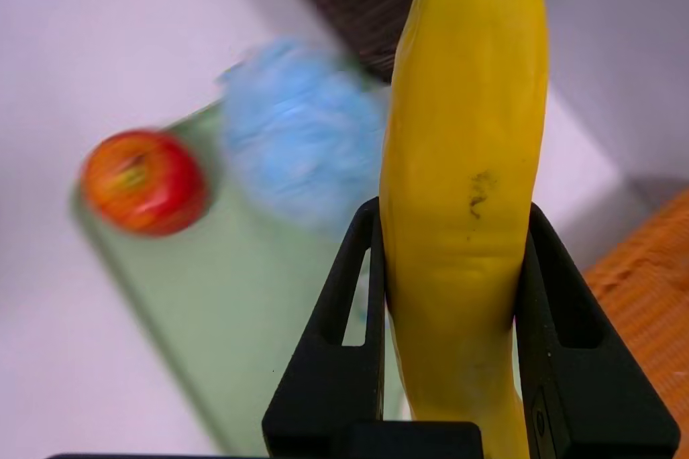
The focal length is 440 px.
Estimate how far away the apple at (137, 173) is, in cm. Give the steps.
Actual size ≈ 7.8 cm
Edge pixels: (115, 135), (172, 234)
Size in pixels = √((172 − 115)² + (234 − 135)²) = 114 px
Depth = focal length × actual size ÷ size in pixels = 440 × 7.8 ÷ 114 = 30.1 cm
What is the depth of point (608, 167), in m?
0.433
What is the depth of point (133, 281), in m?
0.341
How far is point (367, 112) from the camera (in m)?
0.299
